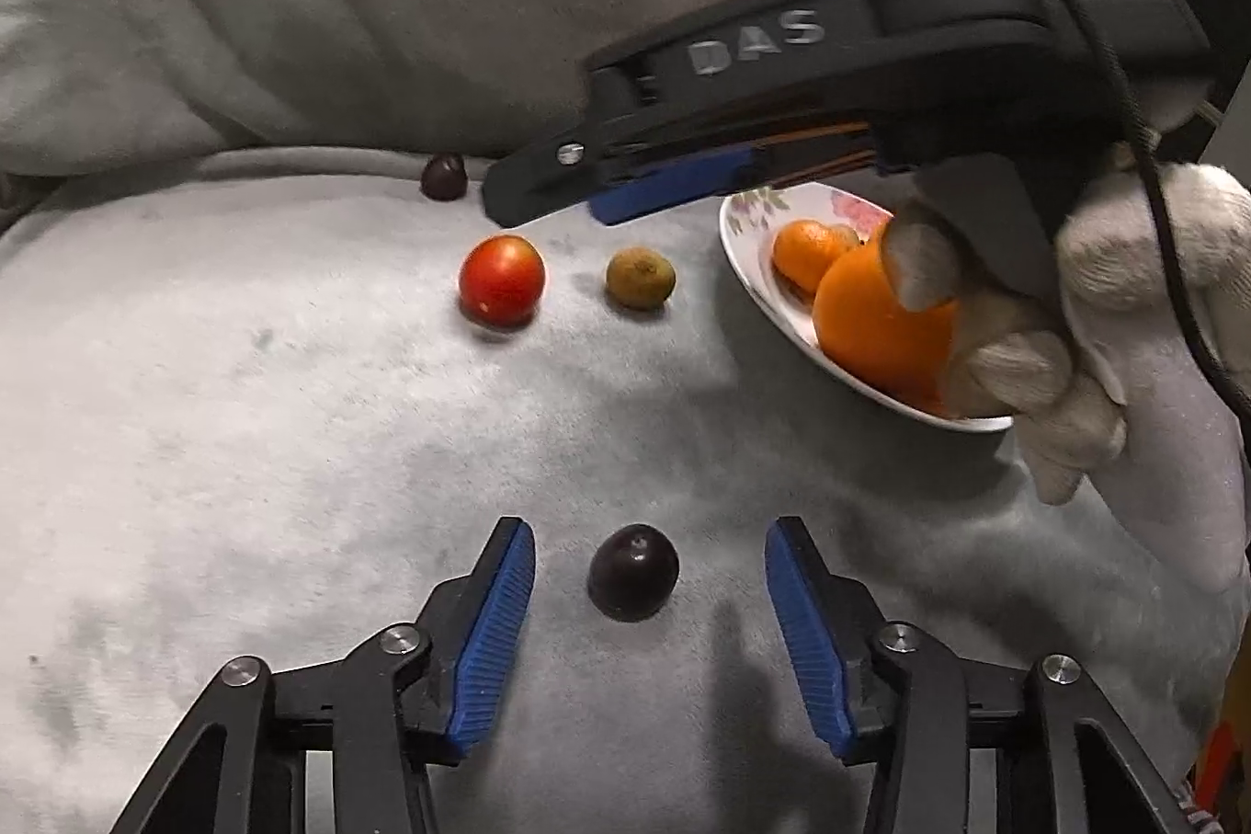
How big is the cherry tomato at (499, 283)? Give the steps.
Real size ≈ 3.3 cm
Endpoints: (484, 321), (519, 237)
Size in the image = √((519 - 484)² + (321 - 237)²) = 91 px
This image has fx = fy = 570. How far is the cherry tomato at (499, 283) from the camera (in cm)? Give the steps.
Distance from the camera = focal length · real size / size in the image = 570 · 3.3 / 91 = 20.7 cm
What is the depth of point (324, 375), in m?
0.166
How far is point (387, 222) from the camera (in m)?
0.225
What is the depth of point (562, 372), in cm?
19.7
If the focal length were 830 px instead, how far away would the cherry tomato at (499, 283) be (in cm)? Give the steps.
Distance from the camera = focal length · real size / size in the image = 830 · 3.3 / 91 = 30.1 cm
